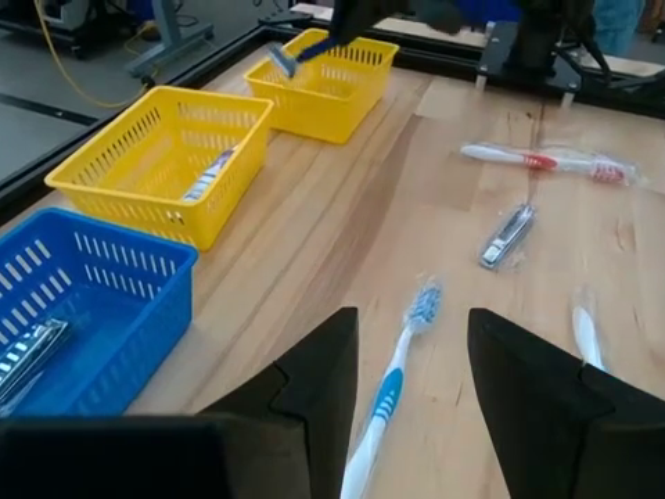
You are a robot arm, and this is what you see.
depth from camera for the spot at pixel x=266, y=100
Give it in cm.
Answer: Approximately 39.5 cm
Find the distance between the spot at pixel x=626, y=352 and the camera. Give it in cm.
Answer: Approximately 27.5 cm
the spot at pixel x=547, y=112 or the spot at pixel x=15, y=387 nearer to camera
Answer: The spot at pixel x=15, y=387
Find the distance between the spot at pixel x=480, y=198 and the camera. Give it in cm.
Answer: Approximately 39.1 cm
